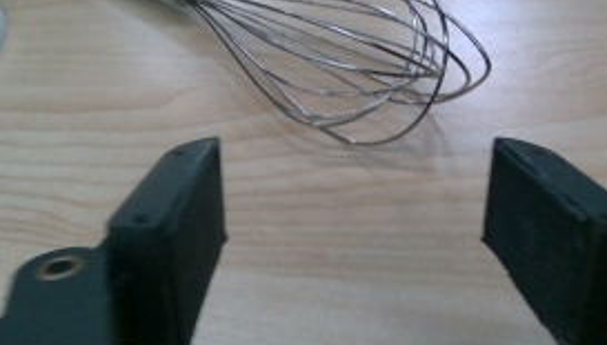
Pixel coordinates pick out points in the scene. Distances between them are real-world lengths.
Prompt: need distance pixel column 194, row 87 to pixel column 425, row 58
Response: about 100 mm

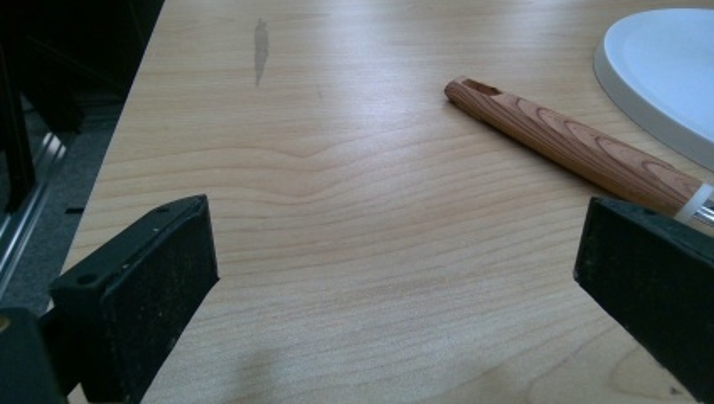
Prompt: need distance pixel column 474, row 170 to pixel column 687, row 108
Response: about 126 mm

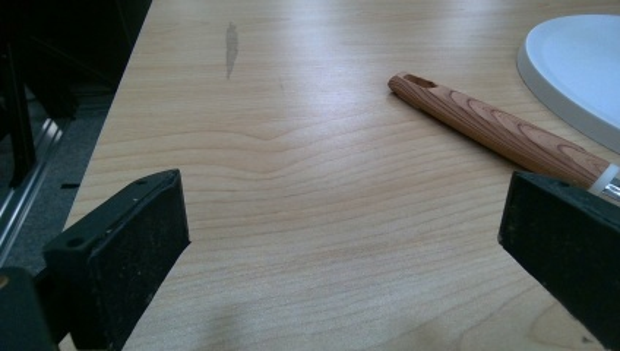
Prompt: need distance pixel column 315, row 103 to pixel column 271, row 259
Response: about 108 mm

